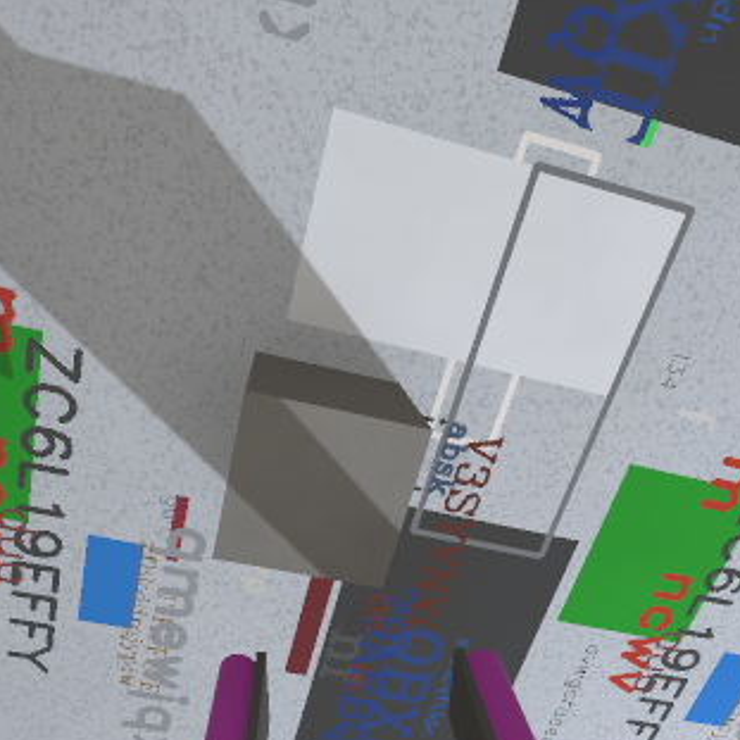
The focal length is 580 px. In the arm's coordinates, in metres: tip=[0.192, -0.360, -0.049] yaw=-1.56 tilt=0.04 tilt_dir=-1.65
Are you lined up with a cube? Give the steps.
Cube: pixel (320, 472)
Where the gripper would land: (342, 571)
Offset right in the image ~ -0.009 m
Offset up in the image ~ 0.053 m
Image right, in the arm's axes = (cos(yaw), sin(yaw)) = (cos(-1.56), sin(-1.56)) = (0.011, -1.000)
Image up, in the arm's axes = (-sin(yaw), cos(yaw)) = (1.000, 0.011)
Move = offset right * image right + offset up * image up = -0.009 * (0.011, -1.000) + 0.053 * (1.000, 0.011) = (0.053, 0.010) m
Target = tip + move = (0.192, -0.360) + (0.053, 0.010) = (0.245, -0.350) m
Distance to move = sqrt(0.053**2 + 0.010**2) = 0.054 m
Lined up (within 0.02 m)? 0.054 >= 0.02, so no
